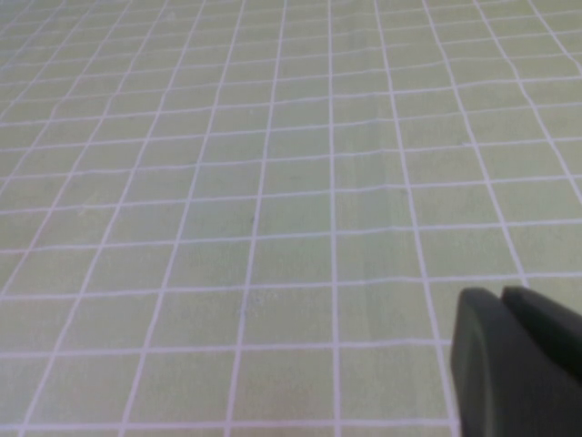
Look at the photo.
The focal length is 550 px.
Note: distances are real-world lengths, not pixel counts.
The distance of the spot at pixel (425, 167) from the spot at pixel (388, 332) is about fourteen centimetres.
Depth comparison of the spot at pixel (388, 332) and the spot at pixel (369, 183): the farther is the spot at pixel (369, 183).
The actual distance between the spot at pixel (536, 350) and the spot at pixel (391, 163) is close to thirty centimetres.
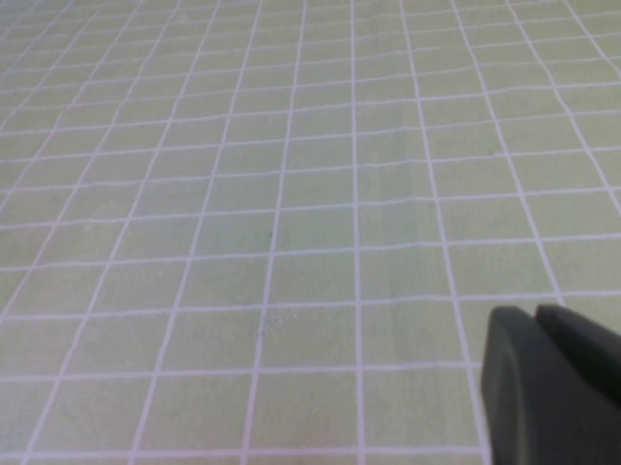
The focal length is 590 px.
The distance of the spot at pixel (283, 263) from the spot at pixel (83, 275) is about twelve centimetres.
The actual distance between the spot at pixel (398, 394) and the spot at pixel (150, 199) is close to twenty-two centimetres.
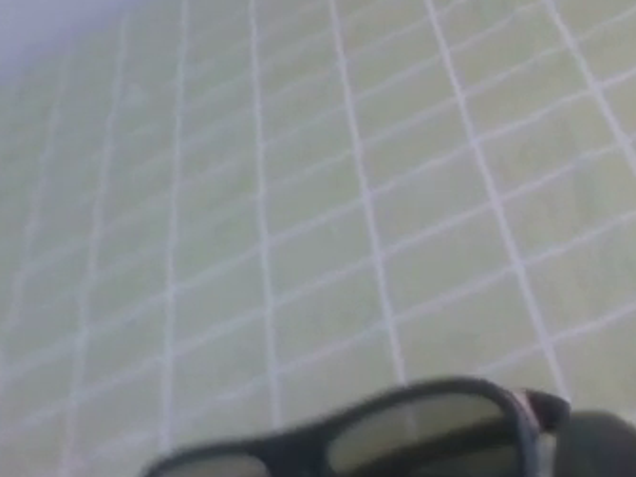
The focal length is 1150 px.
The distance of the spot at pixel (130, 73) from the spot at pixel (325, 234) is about twenty-nine centimetres.
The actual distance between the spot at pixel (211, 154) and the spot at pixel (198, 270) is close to nine centimetres.
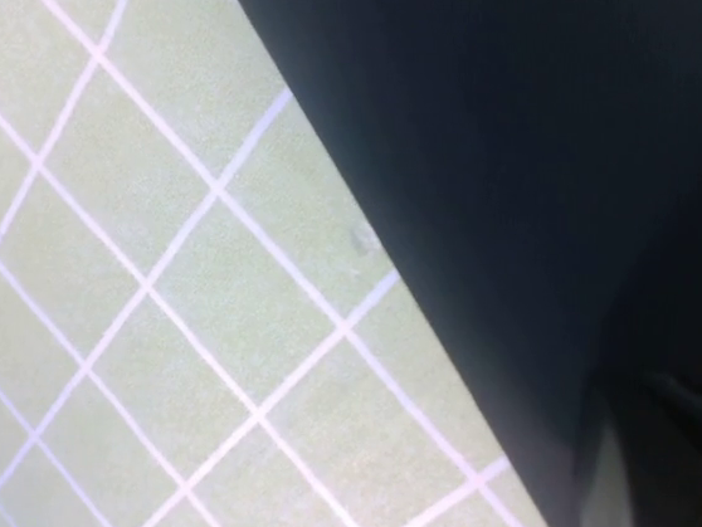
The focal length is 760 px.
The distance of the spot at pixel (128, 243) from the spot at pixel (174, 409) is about five centimetres.
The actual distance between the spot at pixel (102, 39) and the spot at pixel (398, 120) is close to nine centimetres.
